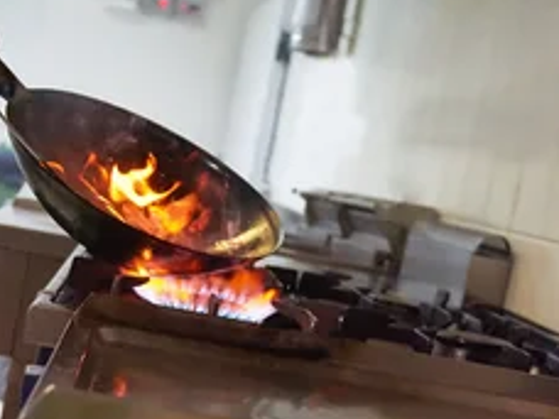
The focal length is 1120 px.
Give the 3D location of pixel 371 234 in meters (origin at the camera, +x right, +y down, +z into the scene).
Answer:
(0.17, 0.05, 2.08)

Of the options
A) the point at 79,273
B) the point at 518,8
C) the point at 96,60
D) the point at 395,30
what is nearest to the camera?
the point at 79,273

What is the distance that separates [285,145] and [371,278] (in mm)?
2238

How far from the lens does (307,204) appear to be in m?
2.55

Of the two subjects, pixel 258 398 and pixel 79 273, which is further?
pixel 79 273

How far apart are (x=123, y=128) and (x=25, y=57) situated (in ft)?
13.6

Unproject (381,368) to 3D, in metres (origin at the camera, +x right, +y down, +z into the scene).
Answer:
(0.09, 0.14, 0.97)

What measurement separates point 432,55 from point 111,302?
57.2 inches

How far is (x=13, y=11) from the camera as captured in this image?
203 inches

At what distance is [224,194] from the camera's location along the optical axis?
1244 millimetres

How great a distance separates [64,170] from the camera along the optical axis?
1.10 meters

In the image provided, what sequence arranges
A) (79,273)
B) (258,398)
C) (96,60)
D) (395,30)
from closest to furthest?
(258,398), (79,273), (395,30), (96,60)

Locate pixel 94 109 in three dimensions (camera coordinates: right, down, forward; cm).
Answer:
(-20, -11, 119)

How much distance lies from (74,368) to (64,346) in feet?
0.20

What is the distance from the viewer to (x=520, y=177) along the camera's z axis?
5.43ft

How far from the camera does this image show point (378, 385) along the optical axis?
95 centimetres

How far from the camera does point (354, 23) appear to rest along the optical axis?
10.4 ft

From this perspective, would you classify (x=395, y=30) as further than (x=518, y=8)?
Yes

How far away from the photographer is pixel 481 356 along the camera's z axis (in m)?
1.08

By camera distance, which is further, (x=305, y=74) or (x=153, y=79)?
(x=153, y=79)

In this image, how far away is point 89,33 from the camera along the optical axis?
5.19 meters

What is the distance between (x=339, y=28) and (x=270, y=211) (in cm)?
197

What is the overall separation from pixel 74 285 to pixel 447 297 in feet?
2.13
